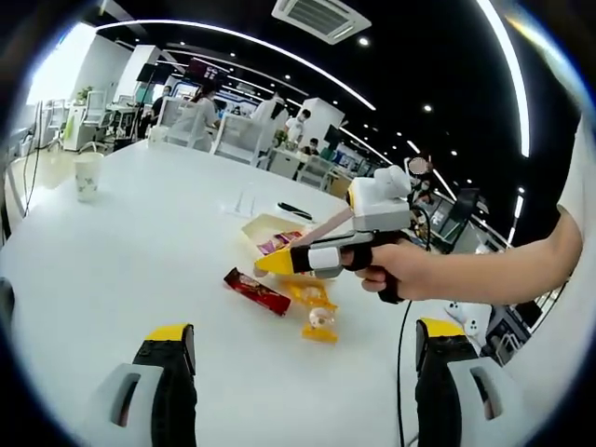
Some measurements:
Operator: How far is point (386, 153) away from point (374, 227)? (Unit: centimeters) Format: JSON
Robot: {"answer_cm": 596}
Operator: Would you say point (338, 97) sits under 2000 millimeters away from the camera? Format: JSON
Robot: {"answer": false}
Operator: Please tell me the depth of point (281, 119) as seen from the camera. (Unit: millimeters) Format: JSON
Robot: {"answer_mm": 2101}
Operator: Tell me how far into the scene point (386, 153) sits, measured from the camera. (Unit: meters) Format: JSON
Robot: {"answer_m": 5.13}
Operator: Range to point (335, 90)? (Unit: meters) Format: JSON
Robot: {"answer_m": 4.12}
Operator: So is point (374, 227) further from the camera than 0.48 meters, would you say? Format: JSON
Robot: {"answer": false}
